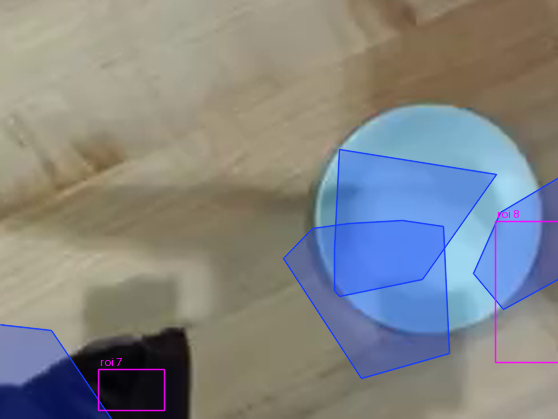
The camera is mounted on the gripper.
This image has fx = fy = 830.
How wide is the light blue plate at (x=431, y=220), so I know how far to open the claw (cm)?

12 centimeters

